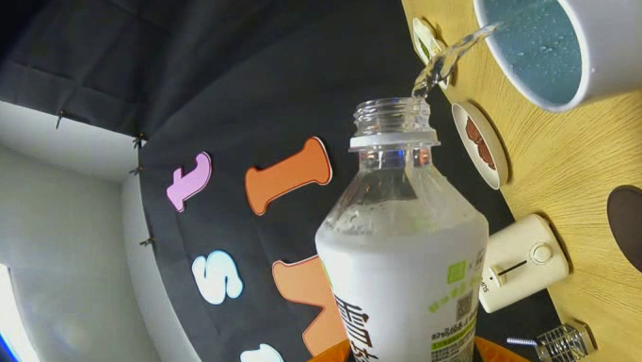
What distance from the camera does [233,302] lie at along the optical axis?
928 mm

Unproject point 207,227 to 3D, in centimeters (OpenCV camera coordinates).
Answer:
(-41.3, 17.2, 104.1)

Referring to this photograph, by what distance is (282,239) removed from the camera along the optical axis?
0.851 metres

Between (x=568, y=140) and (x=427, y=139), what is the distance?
0.246 m

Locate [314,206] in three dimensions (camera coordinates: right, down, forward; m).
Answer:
(-0.018, 0.077, 0.817)

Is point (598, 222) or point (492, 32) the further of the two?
point (598, 222)

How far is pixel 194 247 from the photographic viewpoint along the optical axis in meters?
1.078

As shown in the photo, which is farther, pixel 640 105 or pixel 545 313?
pixel 545 313

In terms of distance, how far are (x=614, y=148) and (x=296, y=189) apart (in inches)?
29.93

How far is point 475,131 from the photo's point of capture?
1.606 ft

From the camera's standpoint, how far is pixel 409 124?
94 millimetres

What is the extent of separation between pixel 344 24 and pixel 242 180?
0.673m

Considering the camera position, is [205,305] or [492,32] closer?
[492,32]

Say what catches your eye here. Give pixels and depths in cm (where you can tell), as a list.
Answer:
- juice bottle (407, 304): 7.9 cm
- white cup (606, 16): 4.9 cm
- knob (542, 255): 32.8 cm
- small round plate (480, 144)

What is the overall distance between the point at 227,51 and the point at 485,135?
1.086 meters

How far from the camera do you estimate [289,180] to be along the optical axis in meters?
0.878

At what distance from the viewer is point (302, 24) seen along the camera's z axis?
3.351ft

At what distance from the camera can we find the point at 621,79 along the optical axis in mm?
61
